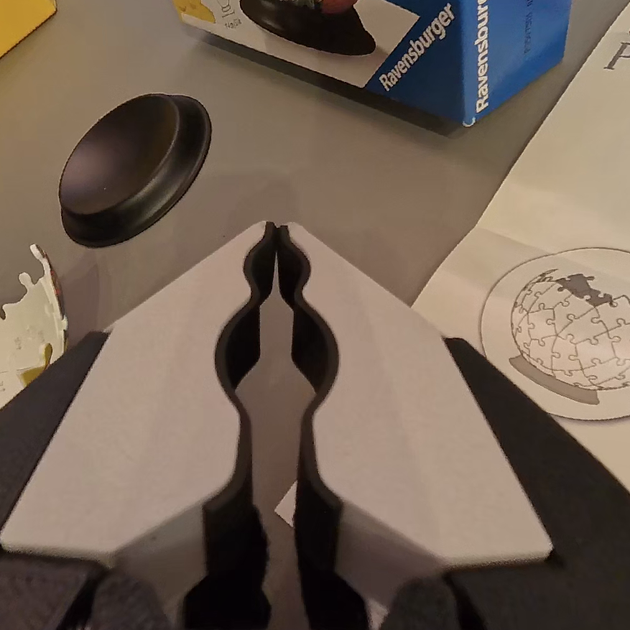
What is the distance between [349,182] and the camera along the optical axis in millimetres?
213

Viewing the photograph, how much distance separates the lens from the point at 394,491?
0.073 metres

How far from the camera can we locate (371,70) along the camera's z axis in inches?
7.92

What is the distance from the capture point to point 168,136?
255mm

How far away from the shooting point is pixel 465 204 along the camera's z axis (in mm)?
188

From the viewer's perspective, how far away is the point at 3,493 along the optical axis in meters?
0.068

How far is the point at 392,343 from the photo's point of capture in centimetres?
9.6

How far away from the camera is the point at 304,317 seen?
0.339 ft
